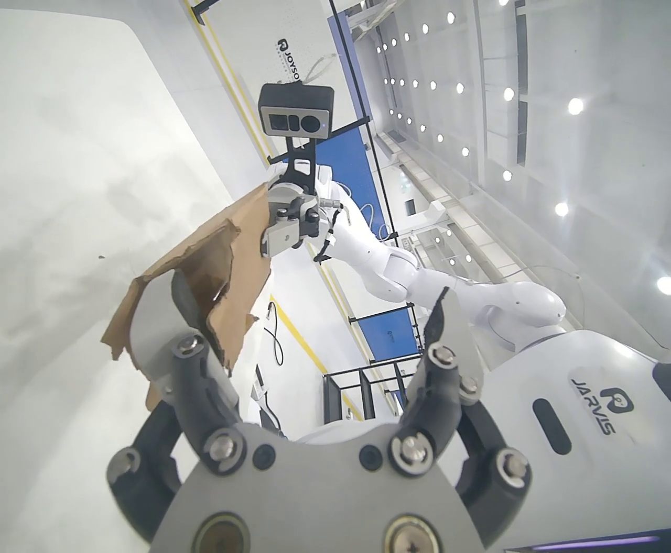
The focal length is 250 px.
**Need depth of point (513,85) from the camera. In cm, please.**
About 367.0 centimeters from the camera.

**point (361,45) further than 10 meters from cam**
no

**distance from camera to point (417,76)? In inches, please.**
Depth: 223.7 inches.

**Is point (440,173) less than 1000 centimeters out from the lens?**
yes

